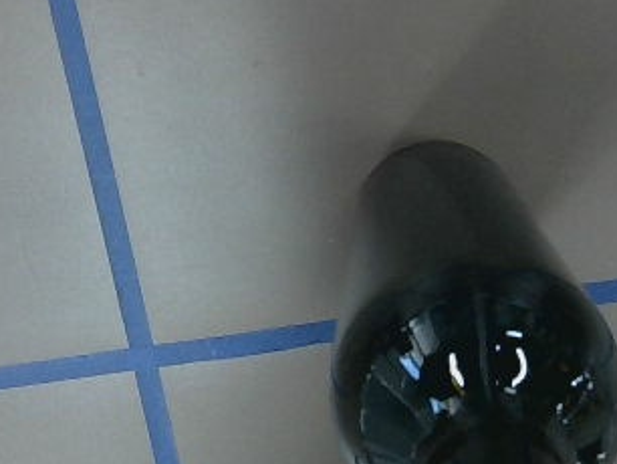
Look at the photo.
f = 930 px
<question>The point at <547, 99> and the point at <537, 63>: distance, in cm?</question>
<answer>That's roughly 1.5 cm.</answer>
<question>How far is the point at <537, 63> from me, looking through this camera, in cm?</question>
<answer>34.6 cm, roughly.</answer>
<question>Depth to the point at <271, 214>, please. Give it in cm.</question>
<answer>Its depth is about 37.1 cm.</answer>
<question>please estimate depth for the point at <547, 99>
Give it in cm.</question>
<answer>I'd say 35.0 cm.</answer>
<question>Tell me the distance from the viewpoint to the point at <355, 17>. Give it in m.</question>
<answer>It's roughly 0.346 m from the lens.</answer>
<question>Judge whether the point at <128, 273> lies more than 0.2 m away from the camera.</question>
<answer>yes</answer>
